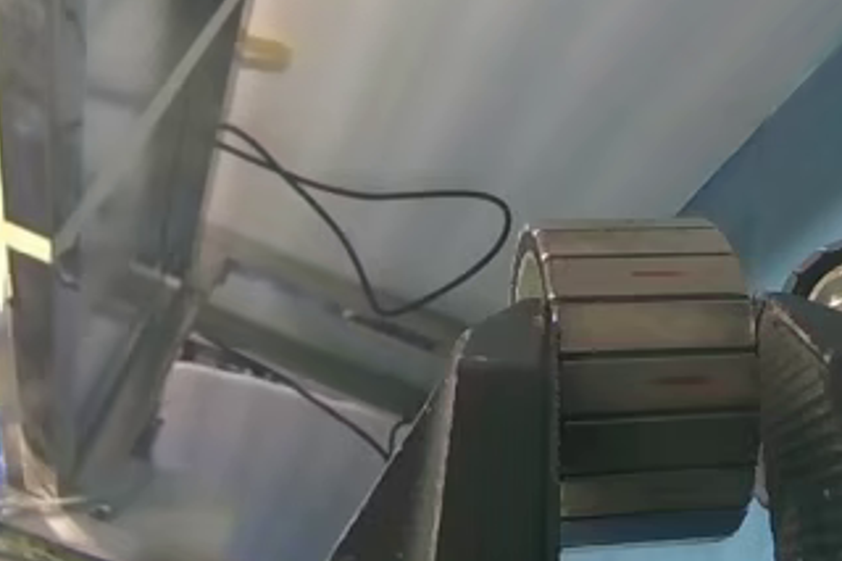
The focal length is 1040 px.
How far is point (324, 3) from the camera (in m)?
0.844
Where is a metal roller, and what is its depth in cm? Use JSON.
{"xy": [651, 314], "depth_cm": 10.2}
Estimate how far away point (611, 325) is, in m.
0.101
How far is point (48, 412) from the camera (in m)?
0.760
